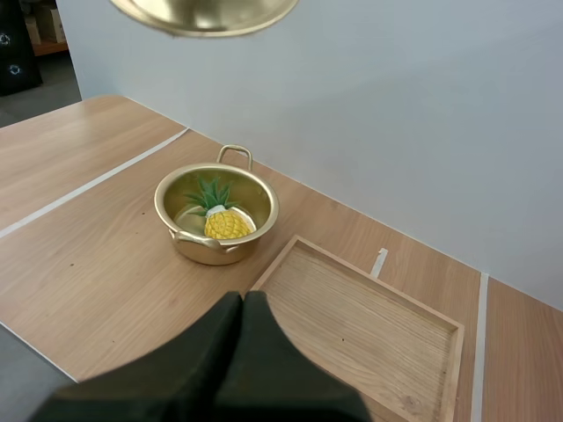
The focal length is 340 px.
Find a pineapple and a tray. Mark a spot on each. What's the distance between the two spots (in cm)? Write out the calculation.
Pineapple: at (225, 223), depth ≈ 45.5 cm
Tray: at (374, 338), depth ≈ 42.5 cm
Offset across the image ≈ 23.8 cm
Depth offset = 45.5 - 42.5 = 3.0 cm
Distance = sqrt(offset across the image^2 + depth offset^2) = sqrt(23.8^2 + 3.0^2) = 24.0 cm
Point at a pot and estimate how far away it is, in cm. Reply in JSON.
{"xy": [255, 195], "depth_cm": 52.1}
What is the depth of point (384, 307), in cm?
46.2
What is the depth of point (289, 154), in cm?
62.0
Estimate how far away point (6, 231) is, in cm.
44.1
